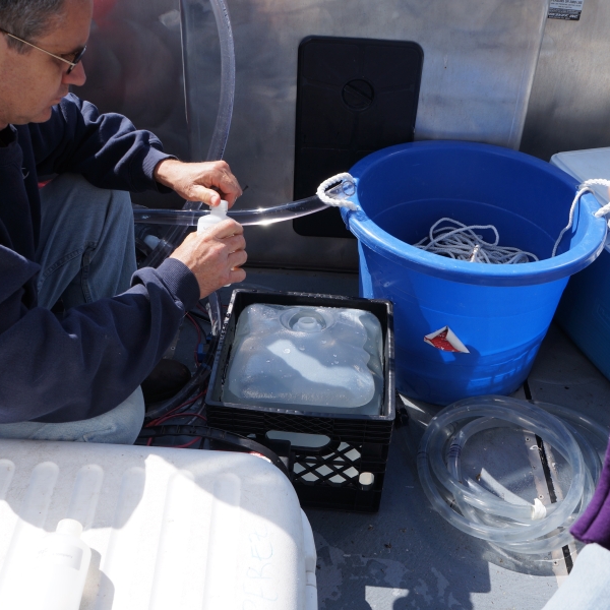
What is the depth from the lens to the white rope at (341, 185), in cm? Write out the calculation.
Edge pixels: (316, 190), (355, 190)
True size parallel to the image plane: about 8.8 cm
Apparent size = 355 - 316 = 39 px
Focal length: about 660 px
Depth = focal length * true size / apparent size = 660 * 8.8 / 39 = 148.9 cm
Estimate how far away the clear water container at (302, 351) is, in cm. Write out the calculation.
Edge pixels: (230, 350), (383, 366)
True size parallel to the image plane: about 31.0 cm
Apparent size = sqrt((383 - 230)^2 + (366 - 350)^2) = 154 px
Depth = focal length * true size / apparent size = 660 * 31.0 / 154 = 132.9 cm
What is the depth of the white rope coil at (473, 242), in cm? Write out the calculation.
Edge pixels: (419, 241), (537, 260)
True size parallel to the image plane: about 32.0 cm
Apparent size = sqrt((537 - 419)^2 + (260 - 241)^2) = 120 px
Depth = focal length * true size / apparent size = 660 * 32.0 / 120 = 176.0 cm
